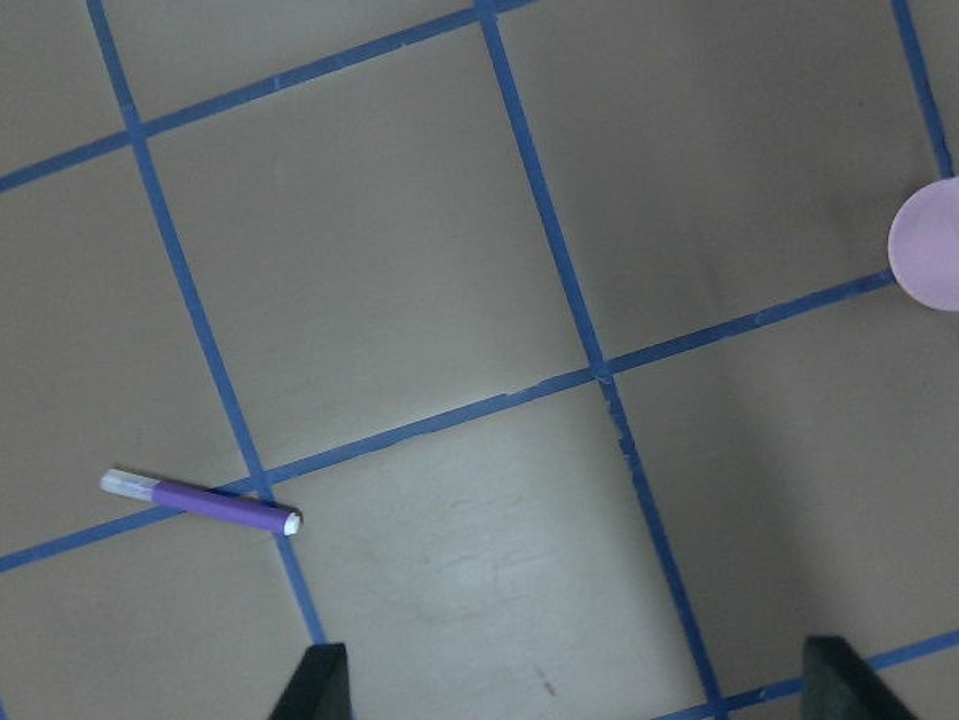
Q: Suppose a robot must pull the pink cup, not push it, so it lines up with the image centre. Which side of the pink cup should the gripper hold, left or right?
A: Left
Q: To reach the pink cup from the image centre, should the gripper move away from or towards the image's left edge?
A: Away from
